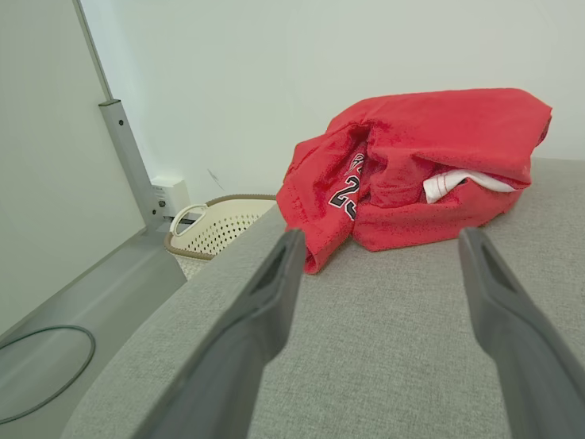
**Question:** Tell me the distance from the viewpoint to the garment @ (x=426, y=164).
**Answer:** 27.4cm.

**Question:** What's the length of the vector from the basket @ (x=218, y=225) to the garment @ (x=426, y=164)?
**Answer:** 68.2cm.

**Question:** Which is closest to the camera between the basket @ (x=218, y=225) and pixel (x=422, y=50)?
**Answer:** Pixel (x=422, y=50).

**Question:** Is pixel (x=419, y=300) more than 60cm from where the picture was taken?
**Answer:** No.

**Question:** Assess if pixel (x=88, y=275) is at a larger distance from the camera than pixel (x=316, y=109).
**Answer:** Yes.

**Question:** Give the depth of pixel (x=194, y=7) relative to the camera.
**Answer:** 75.4cm.

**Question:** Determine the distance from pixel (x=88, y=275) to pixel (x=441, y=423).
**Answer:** 81.9cm.

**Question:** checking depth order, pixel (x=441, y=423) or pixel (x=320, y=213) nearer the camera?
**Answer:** Pixel (x=441, y=423).

